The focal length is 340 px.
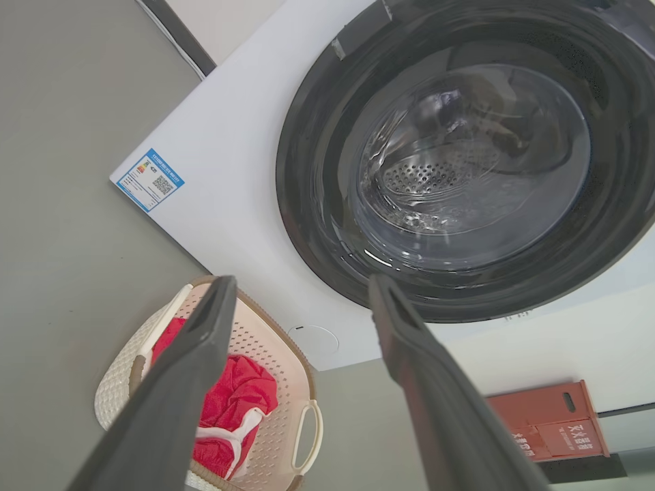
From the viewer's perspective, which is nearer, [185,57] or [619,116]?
[619,116]

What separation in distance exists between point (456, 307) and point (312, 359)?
36.1 cm

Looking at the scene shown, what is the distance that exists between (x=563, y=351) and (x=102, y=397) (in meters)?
1.545

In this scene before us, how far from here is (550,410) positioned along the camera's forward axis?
145.3 centimetres

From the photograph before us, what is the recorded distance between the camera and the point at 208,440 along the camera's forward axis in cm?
43.5

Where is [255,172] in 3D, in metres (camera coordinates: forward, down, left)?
(0.470, -0.106, 0.103)

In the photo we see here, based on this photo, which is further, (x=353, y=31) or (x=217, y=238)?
(x=217, y=238)

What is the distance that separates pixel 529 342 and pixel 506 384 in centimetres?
32.6

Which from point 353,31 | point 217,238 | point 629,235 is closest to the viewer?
point 353,31

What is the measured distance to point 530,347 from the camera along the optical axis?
1.353 meters

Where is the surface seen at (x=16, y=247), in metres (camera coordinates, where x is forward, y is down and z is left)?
(0.394, 0.004, 0.401)

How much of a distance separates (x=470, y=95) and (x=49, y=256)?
580 millimetres

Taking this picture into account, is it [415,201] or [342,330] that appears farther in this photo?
[342,330]

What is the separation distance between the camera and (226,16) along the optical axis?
2.673 ft

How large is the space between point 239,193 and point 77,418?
35.8 cm

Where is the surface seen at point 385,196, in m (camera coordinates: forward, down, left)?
(0.498, -0.073, -0.085)

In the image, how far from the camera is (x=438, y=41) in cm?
33.4

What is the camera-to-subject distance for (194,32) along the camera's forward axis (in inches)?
33.30

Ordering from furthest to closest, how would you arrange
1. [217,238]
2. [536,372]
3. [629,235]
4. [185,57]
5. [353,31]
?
[536,372] → [185,57] → [217,238] → [629,235] → [353,31]

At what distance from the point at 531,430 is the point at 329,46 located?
174.0cm

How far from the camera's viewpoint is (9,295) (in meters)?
0.372

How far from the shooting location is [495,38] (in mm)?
330

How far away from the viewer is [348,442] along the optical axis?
792 millimetres
